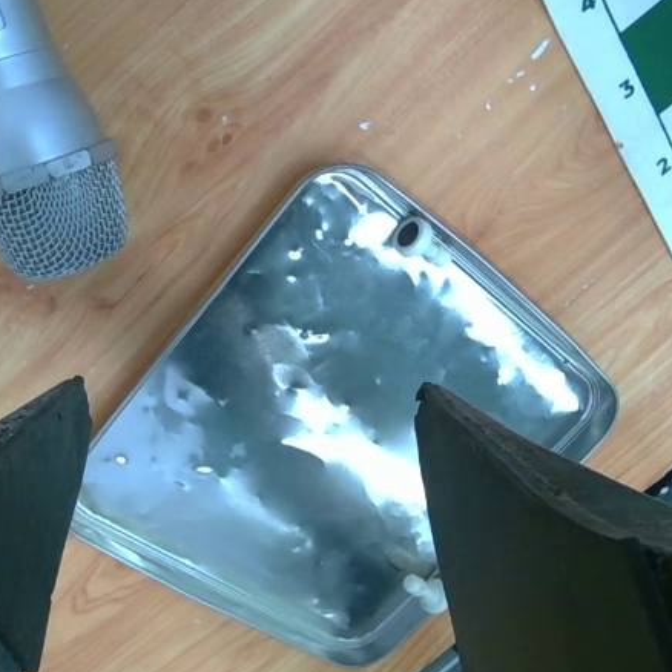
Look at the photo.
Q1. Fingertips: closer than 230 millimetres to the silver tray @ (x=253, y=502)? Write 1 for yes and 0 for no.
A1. 1

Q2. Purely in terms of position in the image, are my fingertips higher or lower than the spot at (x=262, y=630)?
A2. higher

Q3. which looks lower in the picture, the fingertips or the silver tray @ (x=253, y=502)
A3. the silver tray @ (x=253, y=502)

